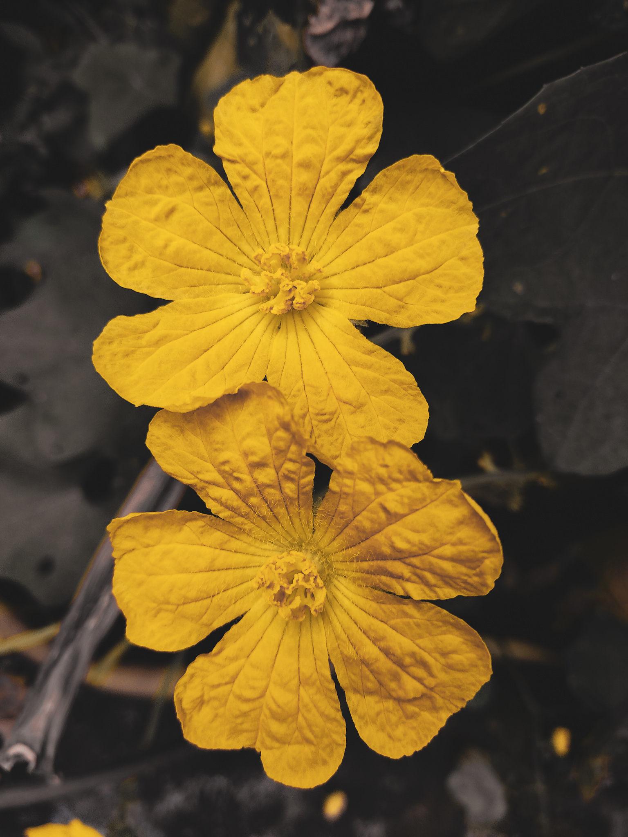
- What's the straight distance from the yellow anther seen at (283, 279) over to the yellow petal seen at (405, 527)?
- 4.6 centimetres
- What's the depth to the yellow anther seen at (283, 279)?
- 11.5 centimetres
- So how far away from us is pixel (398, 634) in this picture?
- 10.7 centimetres
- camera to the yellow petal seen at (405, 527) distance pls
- 10.2 centimetres
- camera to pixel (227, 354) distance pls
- 11.6 centimetres
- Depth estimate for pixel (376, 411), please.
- 11.3 centimetres
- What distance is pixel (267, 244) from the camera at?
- 12.0 centimetres
